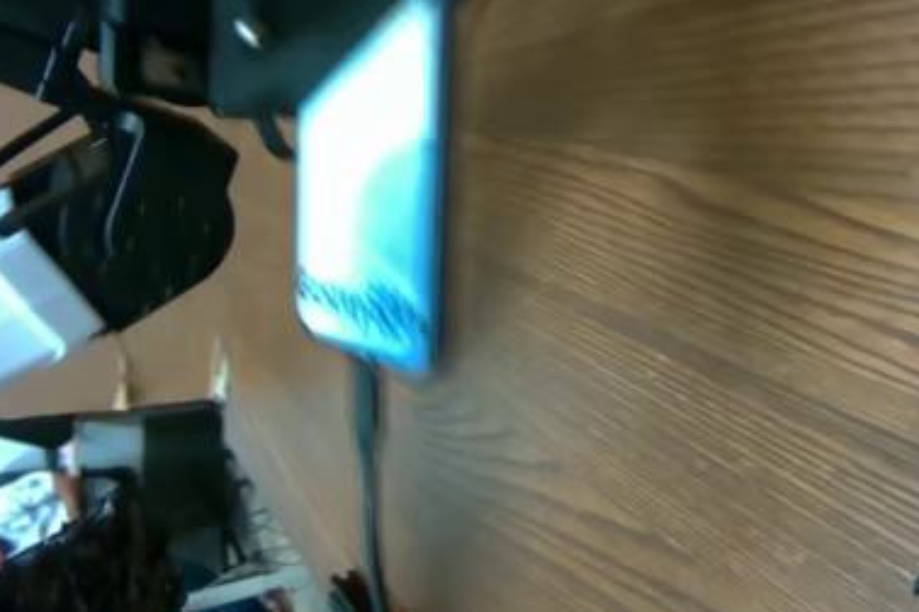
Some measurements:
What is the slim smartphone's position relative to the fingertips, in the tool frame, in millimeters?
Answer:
left: 46 mm, up: 25 mm, forward: 112 mm
